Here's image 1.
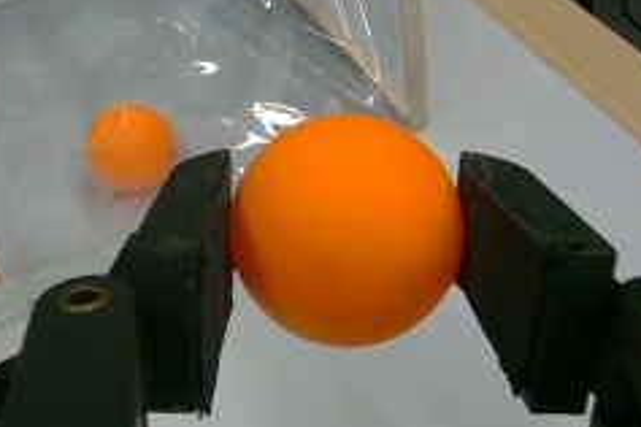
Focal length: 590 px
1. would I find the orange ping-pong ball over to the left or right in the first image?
Left.
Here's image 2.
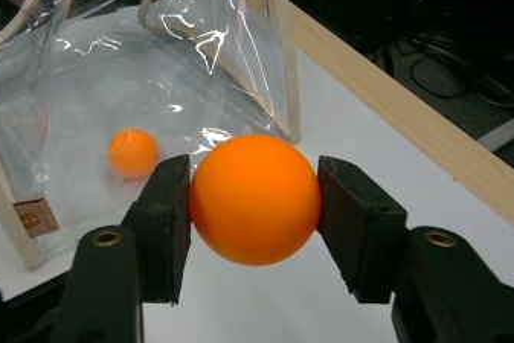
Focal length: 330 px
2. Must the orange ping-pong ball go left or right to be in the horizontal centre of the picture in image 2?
Right.
